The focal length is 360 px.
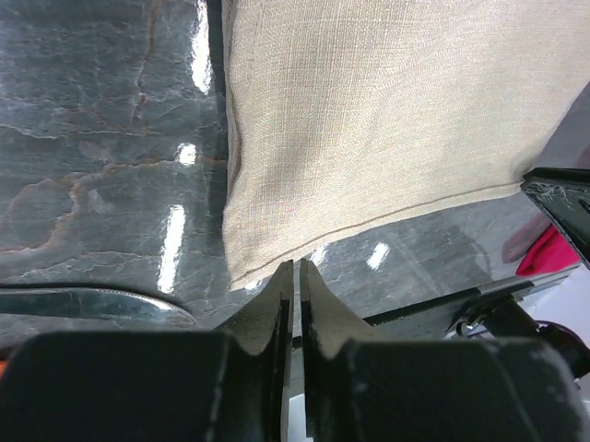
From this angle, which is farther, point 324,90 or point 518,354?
point 324,90

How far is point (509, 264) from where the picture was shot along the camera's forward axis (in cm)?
49.1

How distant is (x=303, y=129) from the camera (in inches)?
6.31

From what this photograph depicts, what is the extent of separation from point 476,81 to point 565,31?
65mm

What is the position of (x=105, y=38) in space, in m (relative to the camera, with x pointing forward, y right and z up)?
(0.111, -0.060, 0.057)

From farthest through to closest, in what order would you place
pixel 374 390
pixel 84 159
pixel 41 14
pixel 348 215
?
pixel 348 215 > pixel 84 159 > pixel 41 14 > pixel 374 390

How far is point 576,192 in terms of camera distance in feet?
0.81

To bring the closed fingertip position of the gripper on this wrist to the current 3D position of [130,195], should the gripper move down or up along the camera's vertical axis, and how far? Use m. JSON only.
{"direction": "up", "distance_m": 0.030}

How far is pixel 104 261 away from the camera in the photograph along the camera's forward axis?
169mm

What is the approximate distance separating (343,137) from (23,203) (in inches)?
5.22

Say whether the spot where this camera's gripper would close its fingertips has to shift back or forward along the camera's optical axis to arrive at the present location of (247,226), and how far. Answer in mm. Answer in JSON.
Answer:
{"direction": "forward", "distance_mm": 32}

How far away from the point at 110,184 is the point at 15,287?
0.07 meters

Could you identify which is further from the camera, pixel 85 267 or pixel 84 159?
pixel 85 267

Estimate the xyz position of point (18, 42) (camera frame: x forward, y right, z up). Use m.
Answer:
(0.102, -0.080, 0.051)

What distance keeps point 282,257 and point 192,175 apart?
0.07 meters

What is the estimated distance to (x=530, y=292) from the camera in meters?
0.67

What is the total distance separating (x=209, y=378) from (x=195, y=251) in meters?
0.17

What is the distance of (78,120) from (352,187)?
0.13 m

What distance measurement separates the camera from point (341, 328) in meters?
0.08

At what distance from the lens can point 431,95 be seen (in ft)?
0.63

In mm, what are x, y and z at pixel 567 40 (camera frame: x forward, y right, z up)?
(217, 162, 110)

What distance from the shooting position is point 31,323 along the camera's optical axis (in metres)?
0.17

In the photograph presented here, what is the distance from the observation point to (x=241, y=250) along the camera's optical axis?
0.616 feet

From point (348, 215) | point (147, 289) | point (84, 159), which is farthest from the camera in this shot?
point (348, 215)

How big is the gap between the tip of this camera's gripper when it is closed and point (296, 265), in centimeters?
8.4

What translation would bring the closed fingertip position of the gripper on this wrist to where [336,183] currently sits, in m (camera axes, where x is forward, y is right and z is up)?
(0.040, 0.020, 0.039)
